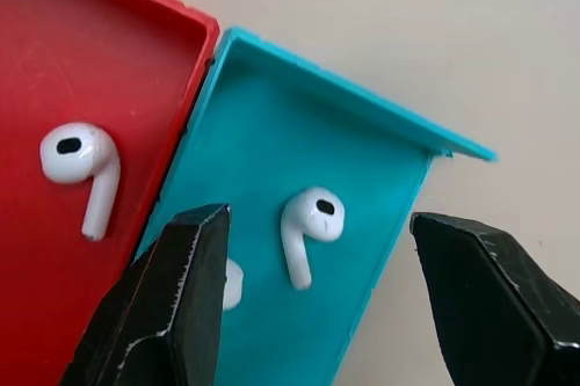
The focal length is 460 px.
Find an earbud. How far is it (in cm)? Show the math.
Pixel: (77, 152)
Edges: (59, 127), (111, 209)
Apparent span = sqrt((111 - 59)^2 + (209 - 127)^2) = 97 px
Actual span: about 2.4 cm
Distance = focal length * actual span / apparent span = 460 * 2.4 / 97 = 11.4 cm
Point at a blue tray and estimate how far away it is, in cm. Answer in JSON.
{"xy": [280, 126], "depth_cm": 12.7}
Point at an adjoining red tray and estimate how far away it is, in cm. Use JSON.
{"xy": [45, 39], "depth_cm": 11.9}
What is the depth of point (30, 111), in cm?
12.1
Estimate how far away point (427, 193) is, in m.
0.14
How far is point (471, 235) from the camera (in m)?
0.08
